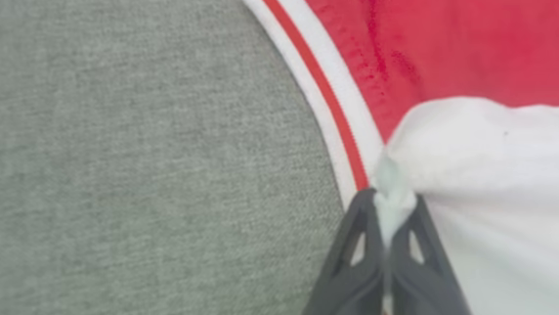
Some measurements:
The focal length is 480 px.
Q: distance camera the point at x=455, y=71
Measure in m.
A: It's about 0.135 m away.
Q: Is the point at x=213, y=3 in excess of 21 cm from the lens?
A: no
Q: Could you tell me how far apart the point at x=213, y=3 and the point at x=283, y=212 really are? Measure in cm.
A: approx 7.4 cm
